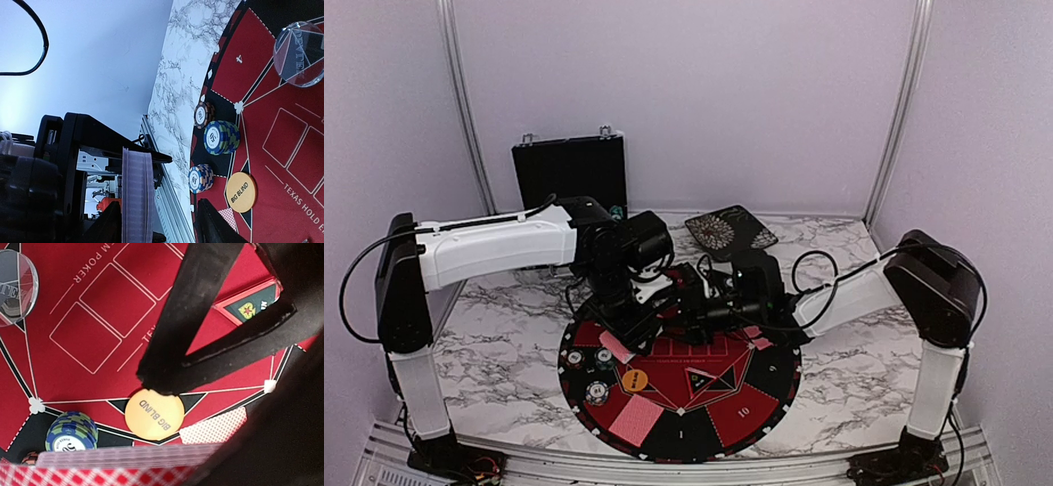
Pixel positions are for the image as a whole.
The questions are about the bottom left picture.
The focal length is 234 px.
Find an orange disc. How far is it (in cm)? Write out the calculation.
Position in the image: (153, 415)
Edge pixels: (124, 409), (182, 422)
Span in pixels = sqrt((182 - 124)^2 + (422 - 409)^2) = 59 px
Physical span ≈ 4.9 cm
Depth = focal length * physical span / span in pixels = 234 * 4.9 / 59 = 19.4 cm
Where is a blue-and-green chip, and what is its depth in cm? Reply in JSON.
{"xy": [71, 432], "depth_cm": 16.0}
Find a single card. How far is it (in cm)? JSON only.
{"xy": [213, 430], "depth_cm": 20.2}
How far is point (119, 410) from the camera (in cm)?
18.8
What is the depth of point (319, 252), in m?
0.058
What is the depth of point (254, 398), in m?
0.196
